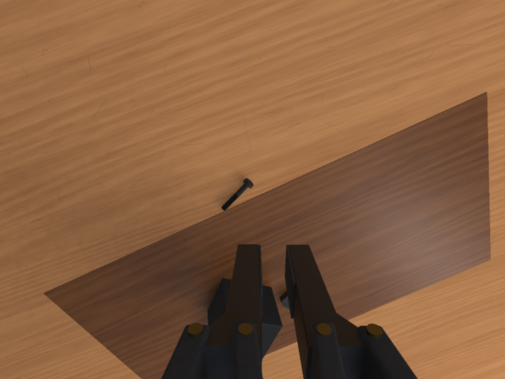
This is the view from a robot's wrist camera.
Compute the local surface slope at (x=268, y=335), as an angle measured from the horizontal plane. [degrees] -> 0
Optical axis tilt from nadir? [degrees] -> 30
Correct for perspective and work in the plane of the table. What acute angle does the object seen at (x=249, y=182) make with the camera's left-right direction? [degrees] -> 46
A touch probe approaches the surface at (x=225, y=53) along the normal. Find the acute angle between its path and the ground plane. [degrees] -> 90
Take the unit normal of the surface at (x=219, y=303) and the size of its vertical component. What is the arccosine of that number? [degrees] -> 90
